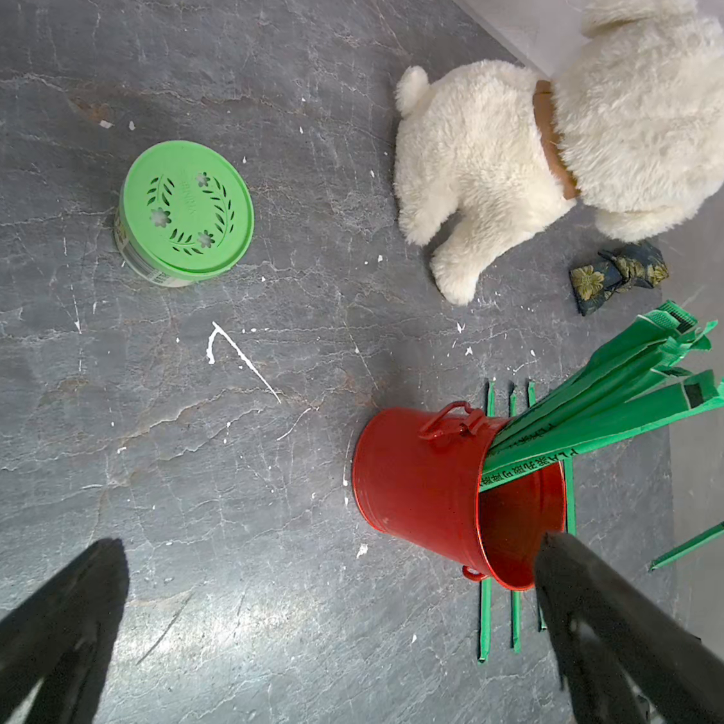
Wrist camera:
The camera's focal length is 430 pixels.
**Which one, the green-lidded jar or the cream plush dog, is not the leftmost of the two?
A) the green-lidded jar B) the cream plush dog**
B

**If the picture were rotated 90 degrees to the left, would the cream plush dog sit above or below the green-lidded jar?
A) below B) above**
B

